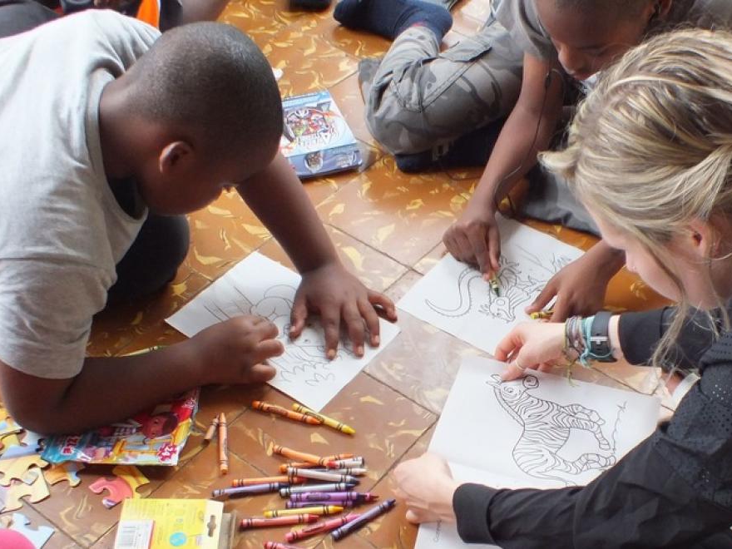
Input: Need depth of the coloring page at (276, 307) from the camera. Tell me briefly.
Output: Around 1.38 meters.
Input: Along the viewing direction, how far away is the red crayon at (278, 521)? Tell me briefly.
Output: 1.17 meters.
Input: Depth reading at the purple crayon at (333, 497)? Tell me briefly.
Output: Looks like 1.18 meters.
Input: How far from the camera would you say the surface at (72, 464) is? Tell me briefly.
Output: Looks like 1.20 meters.
